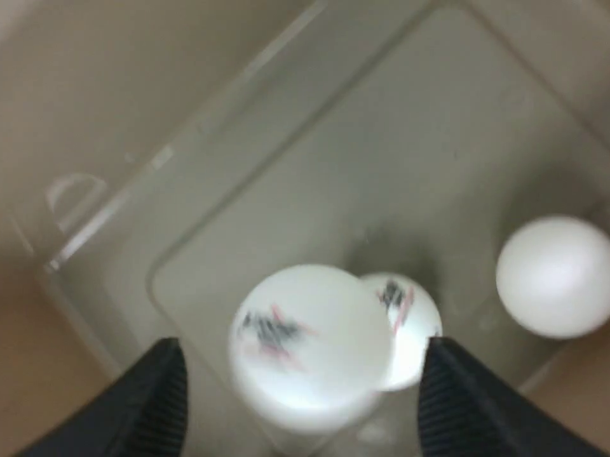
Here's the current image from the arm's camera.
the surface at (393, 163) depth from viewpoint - 22.2 centimetres
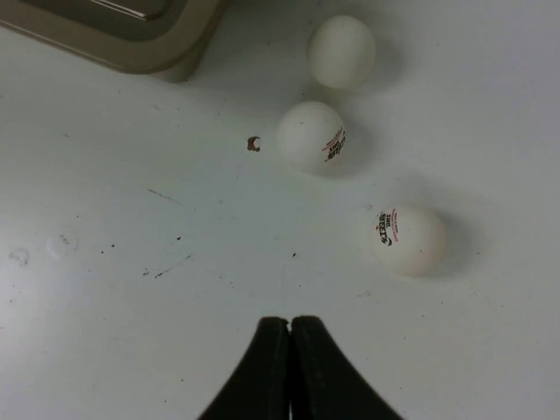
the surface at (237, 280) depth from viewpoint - 31.4 centimetres
